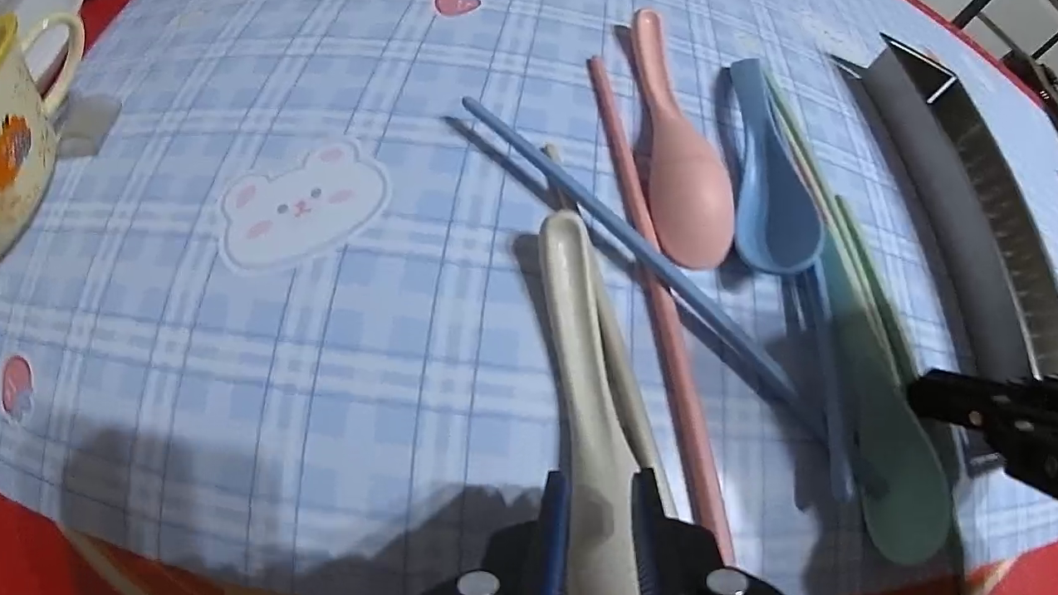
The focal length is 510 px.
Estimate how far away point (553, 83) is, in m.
0.204
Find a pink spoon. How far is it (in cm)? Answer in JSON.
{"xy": [683, 179], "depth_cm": 18.7}
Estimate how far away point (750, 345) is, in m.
0.183
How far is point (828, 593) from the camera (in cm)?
16.8
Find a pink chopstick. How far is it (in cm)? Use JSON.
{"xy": [658, 294], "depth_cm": 18.1}
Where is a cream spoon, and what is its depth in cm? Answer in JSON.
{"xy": [580, 361], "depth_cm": 16.1}
